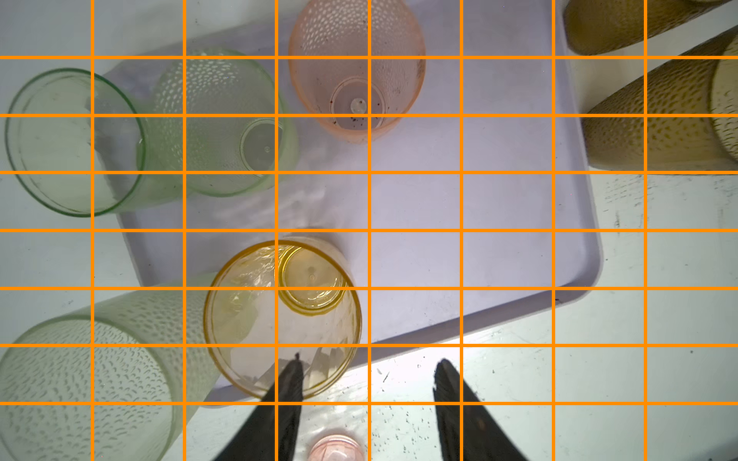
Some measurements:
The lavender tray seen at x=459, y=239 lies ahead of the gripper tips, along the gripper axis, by 135 millimeters.
